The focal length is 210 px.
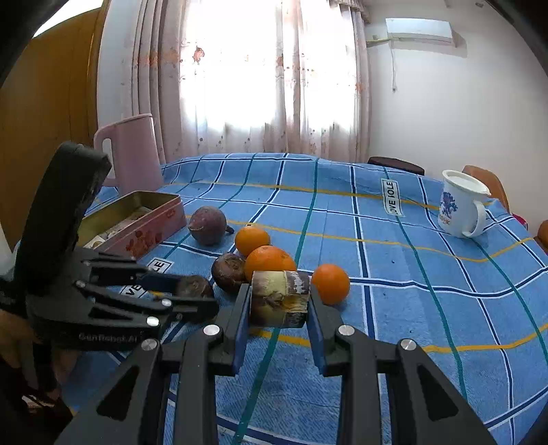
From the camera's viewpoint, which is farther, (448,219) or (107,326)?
(448,219)

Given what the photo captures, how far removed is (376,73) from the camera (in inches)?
67.32

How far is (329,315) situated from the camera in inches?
3.40

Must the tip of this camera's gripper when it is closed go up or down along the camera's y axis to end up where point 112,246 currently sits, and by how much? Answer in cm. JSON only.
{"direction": "up", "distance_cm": 2.4}

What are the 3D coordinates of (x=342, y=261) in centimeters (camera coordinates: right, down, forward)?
(7.3, 2.8, 22.5)

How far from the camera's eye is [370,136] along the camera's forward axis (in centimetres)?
217.2

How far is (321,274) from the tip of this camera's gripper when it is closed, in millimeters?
56

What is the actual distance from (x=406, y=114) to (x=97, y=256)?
2671 mm

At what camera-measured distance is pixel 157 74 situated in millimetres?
723

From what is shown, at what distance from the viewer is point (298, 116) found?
1.434 metres

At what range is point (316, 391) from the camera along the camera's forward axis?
107mm

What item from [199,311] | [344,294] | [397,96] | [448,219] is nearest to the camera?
[199,311]

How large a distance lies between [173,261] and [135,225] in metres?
0.070

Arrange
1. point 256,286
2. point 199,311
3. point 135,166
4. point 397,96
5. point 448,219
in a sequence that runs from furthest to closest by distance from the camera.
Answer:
point 397,96
point 135,166
point 448,219
point 199,311
point 256,286

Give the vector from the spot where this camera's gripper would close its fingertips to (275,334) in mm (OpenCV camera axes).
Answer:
(-2, 40, 21)

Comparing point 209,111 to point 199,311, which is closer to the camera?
point 199,311

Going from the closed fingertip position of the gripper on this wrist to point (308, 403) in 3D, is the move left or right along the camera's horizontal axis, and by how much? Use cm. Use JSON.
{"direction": "right", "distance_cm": 1.9}

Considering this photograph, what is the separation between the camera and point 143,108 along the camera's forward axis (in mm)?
761

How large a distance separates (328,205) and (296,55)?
1542mm

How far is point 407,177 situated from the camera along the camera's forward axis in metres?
0.366

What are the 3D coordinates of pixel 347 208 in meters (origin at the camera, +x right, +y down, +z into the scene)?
(0.123, -0.048, 0.348)

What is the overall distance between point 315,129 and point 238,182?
1.479 meters

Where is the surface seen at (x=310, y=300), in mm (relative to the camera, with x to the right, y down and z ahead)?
(17, 32, 100)

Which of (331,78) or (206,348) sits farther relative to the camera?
(331,78)

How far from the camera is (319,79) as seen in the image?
142.9cm

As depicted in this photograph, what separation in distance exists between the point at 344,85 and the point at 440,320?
7.411 feet

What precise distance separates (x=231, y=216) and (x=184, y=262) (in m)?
0.122
